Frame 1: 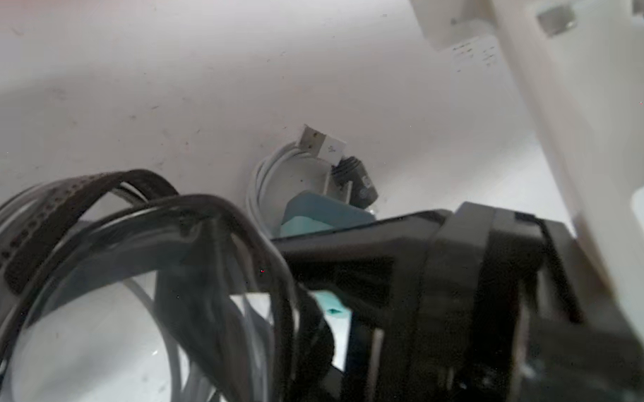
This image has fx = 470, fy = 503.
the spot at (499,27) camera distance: 3.5 inches
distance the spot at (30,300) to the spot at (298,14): 8.8 inches
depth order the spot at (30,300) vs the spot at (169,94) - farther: The spot at (169,94)
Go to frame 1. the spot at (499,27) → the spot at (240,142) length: 6.8 inches
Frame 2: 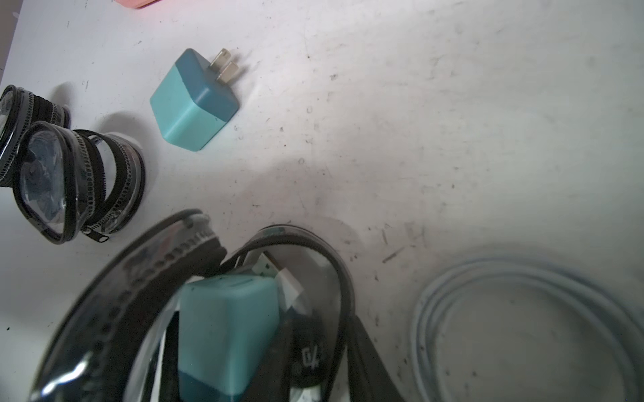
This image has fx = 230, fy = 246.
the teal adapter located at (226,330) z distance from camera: 3.1 inches
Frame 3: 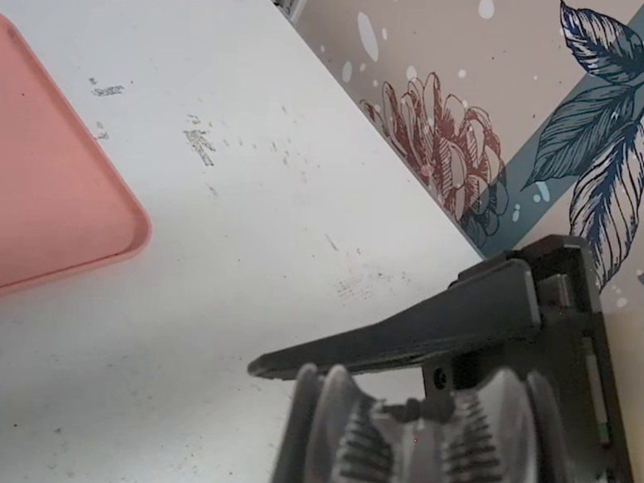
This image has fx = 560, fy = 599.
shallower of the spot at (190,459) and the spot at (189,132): The spot at (190,459)
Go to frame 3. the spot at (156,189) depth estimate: 21.8 inches
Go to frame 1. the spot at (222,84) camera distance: 9.6 inches
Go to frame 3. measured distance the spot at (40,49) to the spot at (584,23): 22.8 inches
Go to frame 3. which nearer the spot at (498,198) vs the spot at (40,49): The spot at (40,49)
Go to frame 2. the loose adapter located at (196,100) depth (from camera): 5.1 inches
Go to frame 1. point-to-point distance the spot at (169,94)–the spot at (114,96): 1.1 inches
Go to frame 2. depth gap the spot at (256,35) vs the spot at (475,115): 2.3 inches
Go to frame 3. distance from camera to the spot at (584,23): 26.1 inches
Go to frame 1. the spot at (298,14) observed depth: 10.9 inches
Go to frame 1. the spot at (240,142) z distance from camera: 9.6 inches
